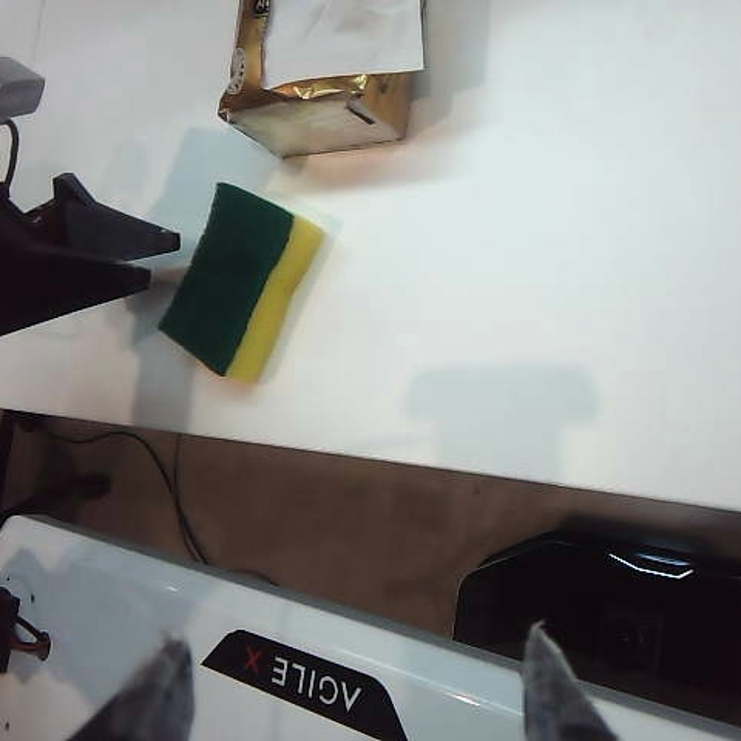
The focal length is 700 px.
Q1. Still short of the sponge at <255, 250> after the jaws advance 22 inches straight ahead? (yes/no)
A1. No.

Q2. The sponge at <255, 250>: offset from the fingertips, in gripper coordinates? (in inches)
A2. Left 3.8 inches, down 2.9 inches and forward 12.5 inches.

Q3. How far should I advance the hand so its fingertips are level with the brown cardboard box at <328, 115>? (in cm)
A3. Approximately 32.6 centimetres.

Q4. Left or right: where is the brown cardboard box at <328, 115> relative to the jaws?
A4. Left.

